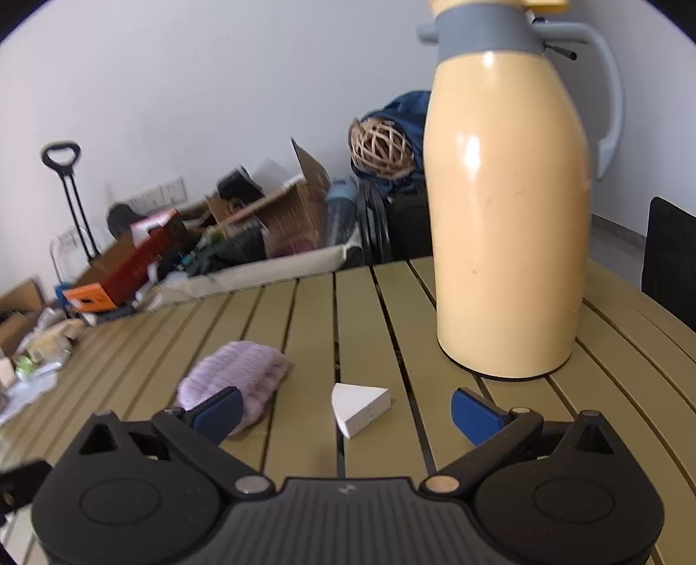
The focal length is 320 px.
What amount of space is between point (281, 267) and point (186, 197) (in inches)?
26.82

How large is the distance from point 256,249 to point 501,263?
474 millimetres

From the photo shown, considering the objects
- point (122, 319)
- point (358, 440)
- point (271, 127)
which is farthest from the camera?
point (271, 127)

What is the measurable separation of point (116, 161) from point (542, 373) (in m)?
1.336

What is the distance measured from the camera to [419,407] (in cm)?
23.9

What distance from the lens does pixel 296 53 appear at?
76.3cm

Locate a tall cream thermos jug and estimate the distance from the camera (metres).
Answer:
(507, 209), 0.180 metres

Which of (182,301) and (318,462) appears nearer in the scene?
(318,462)

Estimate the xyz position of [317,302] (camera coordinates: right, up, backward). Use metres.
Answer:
(-0.043, 0.015, -0.436)

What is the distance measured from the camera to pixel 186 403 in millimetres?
235

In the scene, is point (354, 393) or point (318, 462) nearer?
point (318, 462)

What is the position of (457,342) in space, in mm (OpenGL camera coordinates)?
(91, -25, -261)

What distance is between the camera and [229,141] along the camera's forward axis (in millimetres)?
890

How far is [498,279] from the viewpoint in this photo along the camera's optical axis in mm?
207

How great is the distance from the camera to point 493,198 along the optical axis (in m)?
0.182

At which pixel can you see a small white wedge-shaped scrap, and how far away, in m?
(360, 407), 0.223 m

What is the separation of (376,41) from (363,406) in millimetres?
1071

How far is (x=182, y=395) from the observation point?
23.8 centimetres

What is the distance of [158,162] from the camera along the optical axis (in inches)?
35.08
